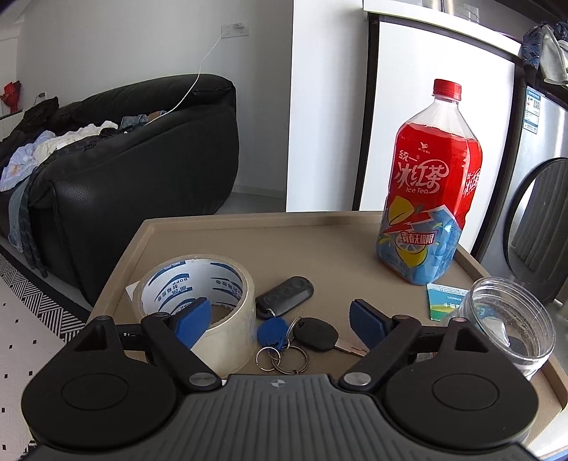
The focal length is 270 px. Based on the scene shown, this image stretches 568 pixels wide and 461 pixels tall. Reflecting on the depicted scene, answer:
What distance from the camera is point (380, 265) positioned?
11.77 inches

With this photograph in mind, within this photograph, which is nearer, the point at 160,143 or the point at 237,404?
the point at 237,404

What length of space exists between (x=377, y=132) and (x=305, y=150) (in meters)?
0.29

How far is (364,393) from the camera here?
0.06 m

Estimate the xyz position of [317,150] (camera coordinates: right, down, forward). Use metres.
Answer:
(0.133, -0.314, 0.914)

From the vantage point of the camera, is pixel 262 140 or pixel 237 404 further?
pixel 262 140

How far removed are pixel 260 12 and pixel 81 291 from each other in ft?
4.91

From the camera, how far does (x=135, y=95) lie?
1158mm

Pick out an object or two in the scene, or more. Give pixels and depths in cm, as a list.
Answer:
- tabletop [319, 241]: 34.0 cm
- tape roll [230, 343]: 16.7 cm

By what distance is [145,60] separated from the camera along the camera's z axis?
4.250 feet

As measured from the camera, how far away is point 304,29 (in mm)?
687

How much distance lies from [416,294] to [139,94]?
1529 millimetres

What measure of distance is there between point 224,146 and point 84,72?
171.6cm

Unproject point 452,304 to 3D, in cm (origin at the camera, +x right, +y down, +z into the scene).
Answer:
(18.4, 7.1, 23.5)

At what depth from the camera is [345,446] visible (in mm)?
38

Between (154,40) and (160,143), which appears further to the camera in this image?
(154,40)

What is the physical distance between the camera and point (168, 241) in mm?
333

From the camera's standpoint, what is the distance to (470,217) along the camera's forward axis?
0.73 m
